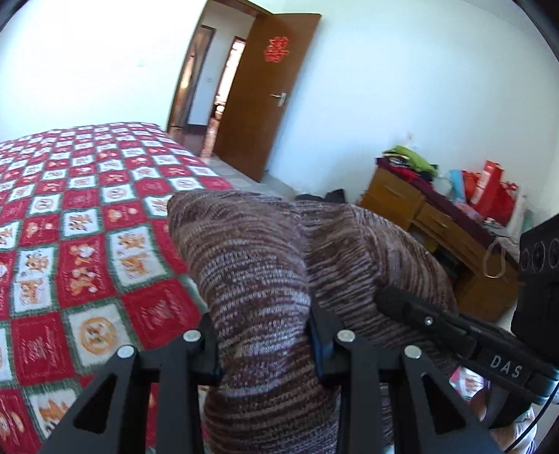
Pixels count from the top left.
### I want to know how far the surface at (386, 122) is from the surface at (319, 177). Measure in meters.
0.80 m

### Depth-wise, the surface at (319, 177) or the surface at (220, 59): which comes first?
The surface at (319, 177)

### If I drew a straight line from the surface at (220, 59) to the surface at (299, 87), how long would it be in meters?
2.46 m

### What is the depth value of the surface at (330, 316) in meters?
0.09 m

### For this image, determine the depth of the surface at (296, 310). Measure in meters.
0.08 m

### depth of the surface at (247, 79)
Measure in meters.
2.21 m

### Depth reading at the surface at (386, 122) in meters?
1.49 m

